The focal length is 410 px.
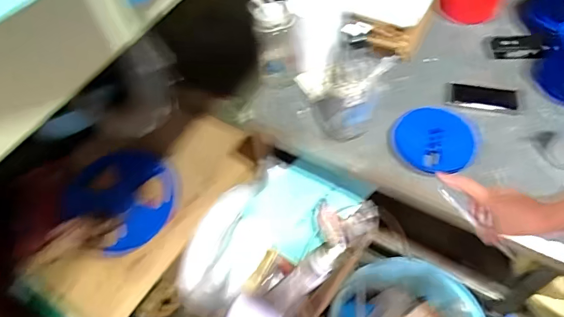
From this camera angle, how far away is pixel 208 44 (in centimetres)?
164.6

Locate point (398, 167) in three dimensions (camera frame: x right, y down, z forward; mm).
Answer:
(251, 18, 878)

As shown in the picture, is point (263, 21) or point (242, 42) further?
point (242, 42)

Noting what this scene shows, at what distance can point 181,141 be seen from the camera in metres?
1.199

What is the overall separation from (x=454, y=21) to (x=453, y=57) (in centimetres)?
10.3

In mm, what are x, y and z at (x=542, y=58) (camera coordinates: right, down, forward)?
(624, -240, 978)

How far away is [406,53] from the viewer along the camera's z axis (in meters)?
1.029

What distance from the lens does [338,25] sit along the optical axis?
1002 mm

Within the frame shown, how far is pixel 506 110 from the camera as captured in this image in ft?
3.062

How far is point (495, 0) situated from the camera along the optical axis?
104.0cm

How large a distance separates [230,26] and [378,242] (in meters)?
0.990

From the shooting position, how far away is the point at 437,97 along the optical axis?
3.166 ft

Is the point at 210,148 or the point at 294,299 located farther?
the point at 210,148

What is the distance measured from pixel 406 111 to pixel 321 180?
0.878 ft

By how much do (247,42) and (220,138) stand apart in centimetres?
64.2

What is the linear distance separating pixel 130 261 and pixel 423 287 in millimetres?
782

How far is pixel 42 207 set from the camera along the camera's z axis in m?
1.172

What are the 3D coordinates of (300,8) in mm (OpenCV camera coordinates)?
(43, -344, 935)

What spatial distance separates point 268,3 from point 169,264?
0.696m

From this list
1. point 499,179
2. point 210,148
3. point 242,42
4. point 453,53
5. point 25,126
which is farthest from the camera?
point 242,42

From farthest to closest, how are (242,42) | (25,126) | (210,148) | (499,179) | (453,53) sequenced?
(242,42) > (210,148) > (453,53) > (499,179) > (25,126)

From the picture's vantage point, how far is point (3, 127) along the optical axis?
1.574 feet

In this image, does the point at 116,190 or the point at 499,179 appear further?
the point at 116,190
